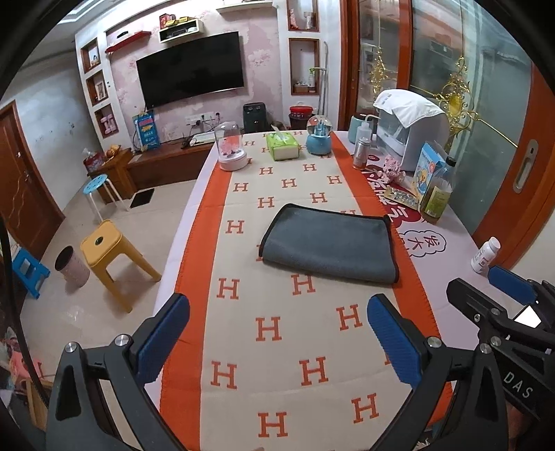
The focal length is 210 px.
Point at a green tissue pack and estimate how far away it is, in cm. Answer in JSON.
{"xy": [284, 147], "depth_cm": 71.3}
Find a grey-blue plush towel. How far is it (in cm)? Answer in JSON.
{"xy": [311, 240], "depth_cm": 46.9}
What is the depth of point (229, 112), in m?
1.937
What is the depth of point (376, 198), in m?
0.585
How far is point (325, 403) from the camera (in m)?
0.253
